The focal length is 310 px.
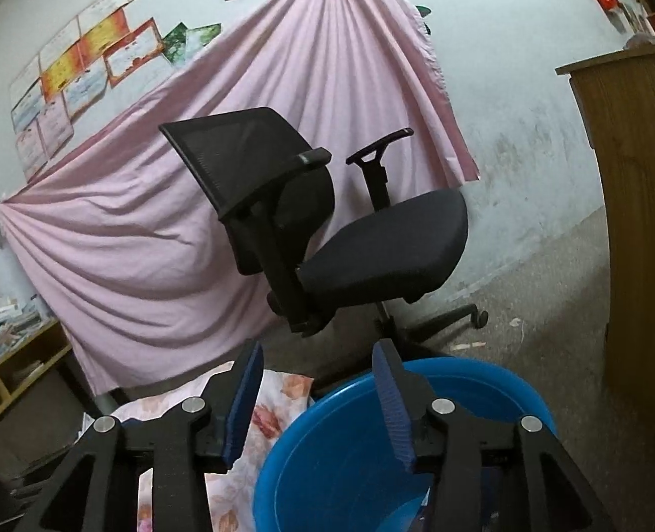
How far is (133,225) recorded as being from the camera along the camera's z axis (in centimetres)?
95.0

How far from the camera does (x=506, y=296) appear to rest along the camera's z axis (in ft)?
3.417

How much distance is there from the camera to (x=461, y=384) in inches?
11.38

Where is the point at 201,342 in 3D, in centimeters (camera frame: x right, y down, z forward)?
(-47.3, 28.8, 107.0)

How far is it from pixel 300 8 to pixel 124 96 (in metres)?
0.754

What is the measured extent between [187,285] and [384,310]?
684 mm

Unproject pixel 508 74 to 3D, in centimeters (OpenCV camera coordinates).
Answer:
(78.5, -81.6, 96.4)

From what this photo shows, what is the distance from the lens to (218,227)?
98.6 cm

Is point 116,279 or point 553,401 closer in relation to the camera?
point 553,401

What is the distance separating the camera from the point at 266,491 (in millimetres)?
227

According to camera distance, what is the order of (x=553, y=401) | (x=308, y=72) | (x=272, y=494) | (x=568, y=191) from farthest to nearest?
(x=568, y=191) > (x=308, y=72) > (x=553, y=401) > (x=272, y=494)

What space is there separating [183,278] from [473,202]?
1123 mm

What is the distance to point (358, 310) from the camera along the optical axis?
1162mm

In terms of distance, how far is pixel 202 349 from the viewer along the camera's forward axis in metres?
1.074

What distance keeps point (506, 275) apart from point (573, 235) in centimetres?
46.2

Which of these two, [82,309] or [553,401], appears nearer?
[553,401]

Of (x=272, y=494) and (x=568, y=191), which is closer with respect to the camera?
(x=272, y=494)

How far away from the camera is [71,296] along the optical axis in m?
0.958

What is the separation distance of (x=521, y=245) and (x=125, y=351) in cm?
173.9

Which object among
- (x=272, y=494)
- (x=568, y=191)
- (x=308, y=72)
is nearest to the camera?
(x=272, y=494)

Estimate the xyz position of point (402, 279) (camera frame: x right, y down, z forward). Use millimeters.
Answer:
(115, 21, 464)

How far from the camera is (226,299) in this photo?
3.438ft

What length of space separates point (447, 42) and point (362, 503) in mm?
1417
